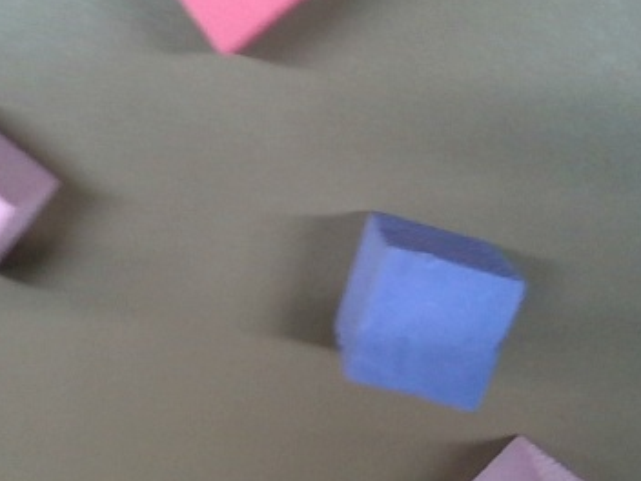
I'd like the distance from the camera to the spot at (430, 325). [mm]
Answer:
It's roughly 289 millimeters from the lens.
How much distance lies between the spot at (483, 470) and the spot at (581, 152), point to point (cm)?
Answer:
That's roughly 17 centimeters.
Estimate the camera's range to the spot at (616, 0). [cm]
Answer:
Close to 31 centimeters.
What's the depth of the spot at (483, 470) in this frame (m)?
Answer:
Approximately 0.37 meters.
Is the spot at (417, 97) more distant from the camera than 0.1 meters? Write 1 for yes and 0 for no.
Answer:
1
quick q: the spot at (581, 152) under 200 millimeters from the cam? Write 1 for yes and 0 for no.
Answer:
0
